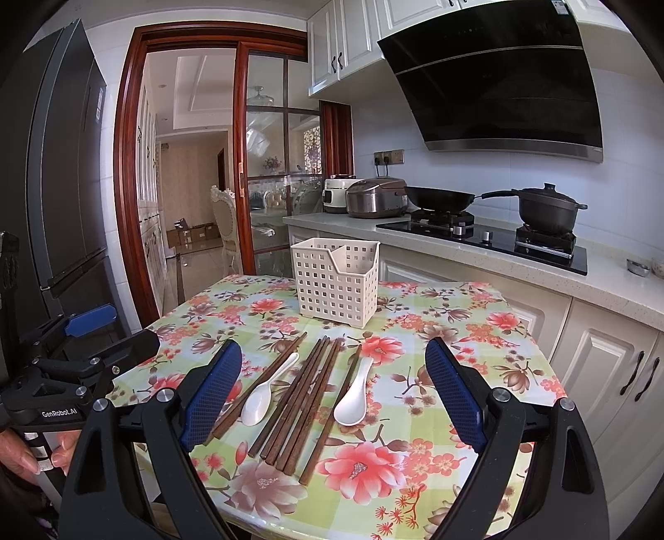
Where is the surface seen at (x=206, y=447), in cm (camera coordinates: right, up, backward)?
(-14.7, -19.9, -21.9)

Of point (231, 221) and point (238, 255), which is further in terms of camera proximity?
point (238, 255)

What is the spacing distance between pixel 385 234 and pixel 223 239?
7.539 feet

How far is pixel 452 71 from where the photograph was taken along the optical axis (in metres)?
0.72

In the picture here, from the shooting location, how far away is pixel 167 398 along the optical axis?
0.07 meters

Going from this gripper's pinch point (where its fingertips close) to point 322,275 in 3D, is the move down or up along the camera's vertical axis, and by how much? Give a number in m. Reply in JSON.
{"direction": "up", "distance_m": 0.035}

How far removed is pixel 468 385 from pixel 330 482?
20.3 cm

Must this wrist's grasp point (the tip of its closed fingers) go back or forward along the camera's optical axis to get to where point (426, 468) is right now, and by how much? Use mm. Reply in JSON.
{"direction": "forward", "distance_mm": 63}

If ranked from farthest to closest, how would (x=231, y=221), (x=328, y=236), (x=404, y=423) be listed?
(x=231, y=221) > (x=328, y=236) > (x=404, y=423)

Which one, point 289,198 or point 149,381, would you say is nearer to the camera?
point 149,381

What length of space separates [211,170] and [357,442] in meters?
6.40

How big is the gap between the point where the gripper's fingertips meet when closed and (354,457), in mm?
179

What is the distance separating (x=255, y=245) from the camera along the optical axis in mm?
1676

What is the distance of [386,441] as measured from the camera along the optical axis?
23.5 centimetres

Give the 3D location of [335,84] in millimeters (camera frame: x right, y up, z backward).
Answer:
(6, 1143, -1238)

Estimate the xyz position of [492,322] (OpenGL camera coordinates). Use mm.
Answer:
(323, -97, -445)

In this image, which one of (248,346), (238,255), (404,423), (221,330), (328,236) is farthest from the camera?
(238,255)

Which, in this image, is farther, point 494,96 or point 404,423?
point 494,96

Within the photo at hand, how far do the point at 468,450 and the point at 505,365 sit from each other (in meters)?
0.18

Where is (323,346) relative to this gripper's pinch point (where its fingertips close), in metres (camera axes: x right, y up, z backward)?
(-0.018, -0.082, -0.283)

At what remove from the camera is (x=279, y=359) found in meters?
0.38

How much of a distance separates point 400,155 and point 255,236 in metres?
1.08

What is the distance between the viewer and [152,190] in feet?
8.14

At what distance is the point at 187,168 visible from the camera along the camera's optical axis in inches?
191.84

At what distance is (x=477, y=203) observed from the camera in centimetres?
110.5

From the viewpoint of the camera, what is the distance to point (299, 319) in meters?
0.51

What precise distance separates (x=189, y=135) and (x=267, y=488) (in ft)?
18.85
